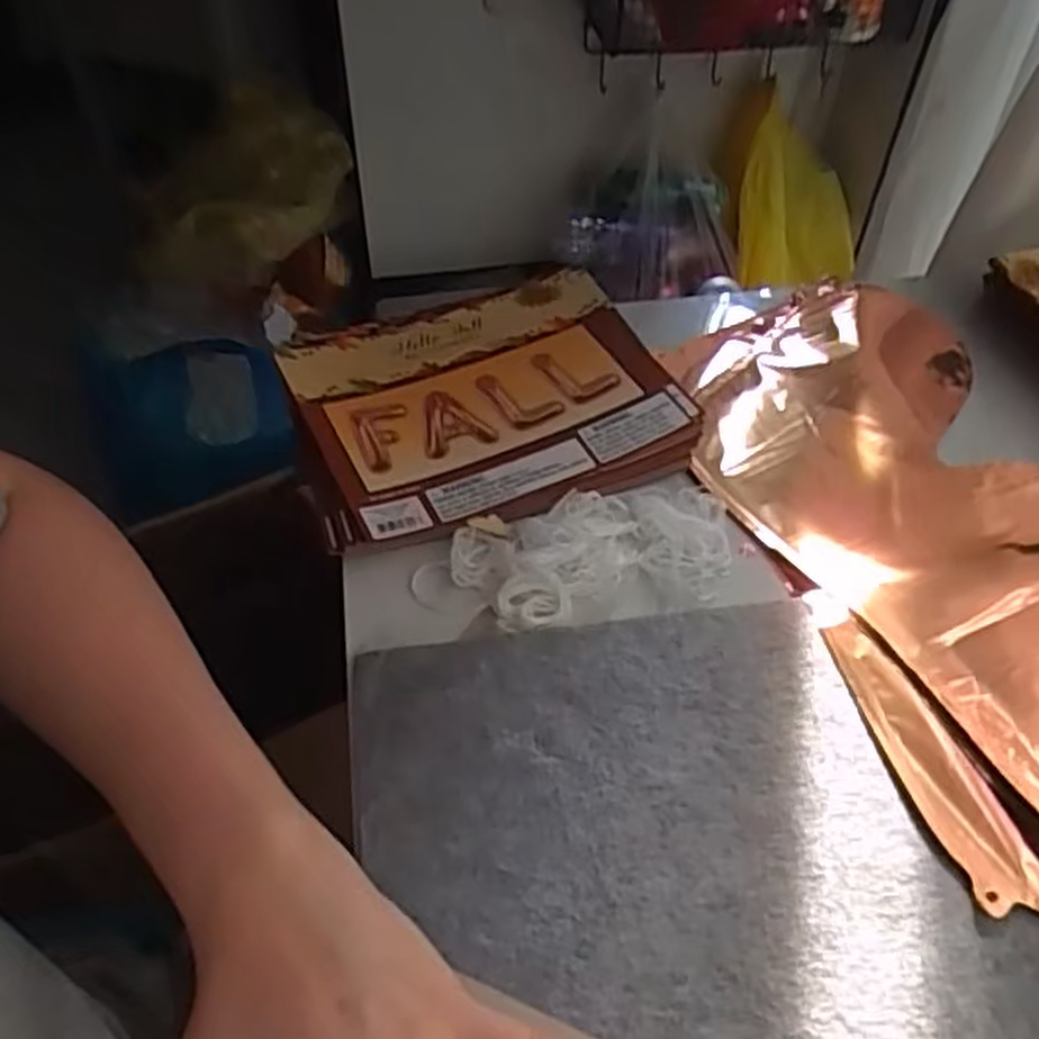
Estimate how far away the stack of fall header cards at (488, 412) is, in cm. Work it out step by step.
Edge pixels: (312, 495), (687, 392)
True size ≈ 22.4 cm
Size in pixels = √((687 - 312)² + (495 - 392)²) = 389 px
Focal length ≈ 900 px
Distance from the camera = focal length · true size / size in pixels = 900 · 22.4 / 389 = 51.8 cm
